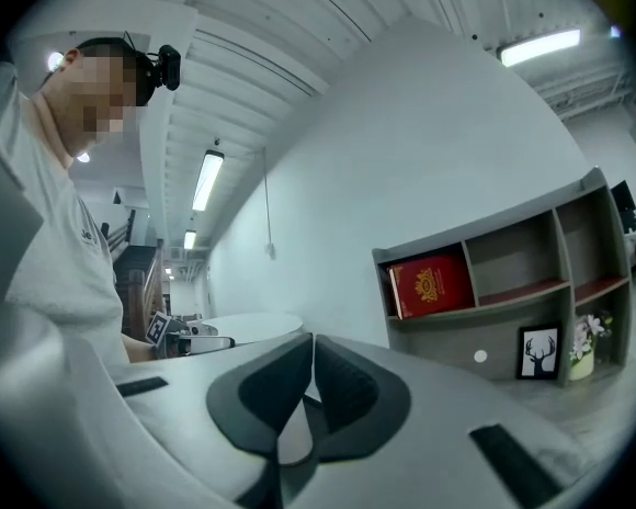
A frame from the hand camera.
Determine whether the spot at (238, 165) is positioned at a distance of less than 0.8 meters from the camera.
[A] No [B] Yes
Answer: A
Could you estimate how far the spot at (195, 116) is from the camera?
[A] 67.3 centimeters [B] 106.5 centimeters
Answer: B
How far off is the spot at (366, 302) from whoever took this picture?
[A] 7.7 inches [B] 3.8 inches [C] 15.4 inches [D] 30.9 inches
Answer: D
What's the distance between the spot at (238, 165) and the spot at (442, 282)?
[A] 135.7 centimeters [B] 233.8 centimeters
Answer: B
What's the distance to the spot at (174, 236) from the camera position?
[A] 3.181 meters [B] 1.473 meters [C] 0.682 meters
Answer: A
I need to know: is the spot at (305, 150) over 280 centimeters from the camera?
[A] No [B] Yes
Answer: A
